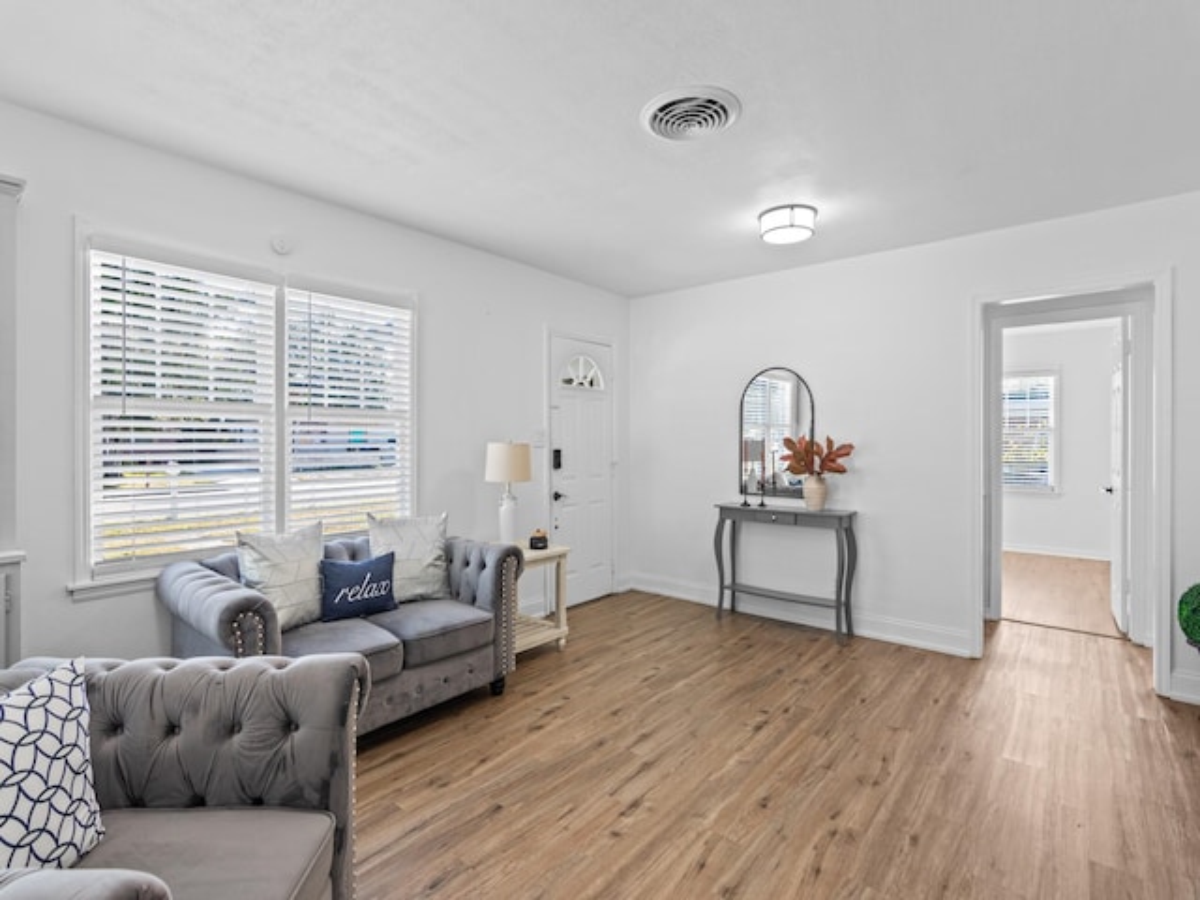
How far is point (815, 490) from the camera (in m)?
4.37
